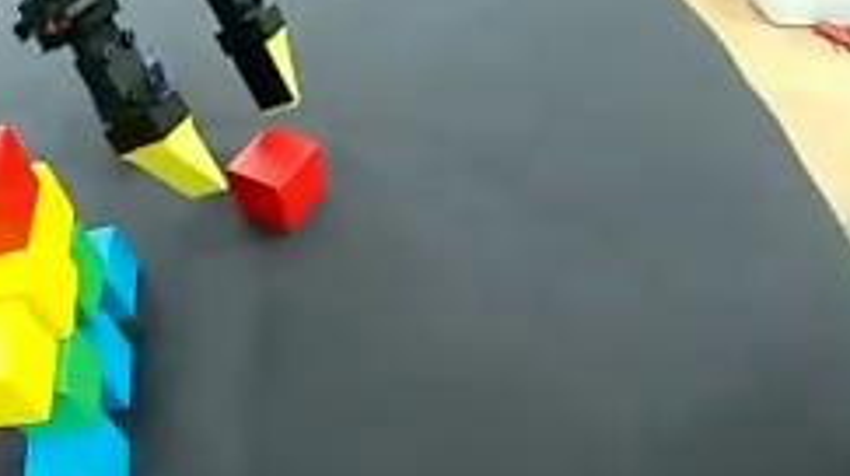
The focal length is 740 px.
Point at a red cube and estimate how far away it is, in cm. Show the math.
Location: (278, 176)
Edges: (245, 214), (314, 145)
Size in pixels = sqrt((314 - 245)^2 + (214 - 145)^2) = 98 px
Actual size ≈ 4.4 cm
Distance = focal length * actual size / size in pixels = 740 * 4.4 / 98 = 33.2 cm
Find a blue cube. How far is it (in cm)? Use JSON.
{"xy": [75, 463], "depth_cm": 25.1}
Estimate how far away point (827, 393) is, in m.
0.256
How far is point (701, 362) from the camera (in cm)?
27.3
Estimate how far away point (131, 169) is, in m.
0.376
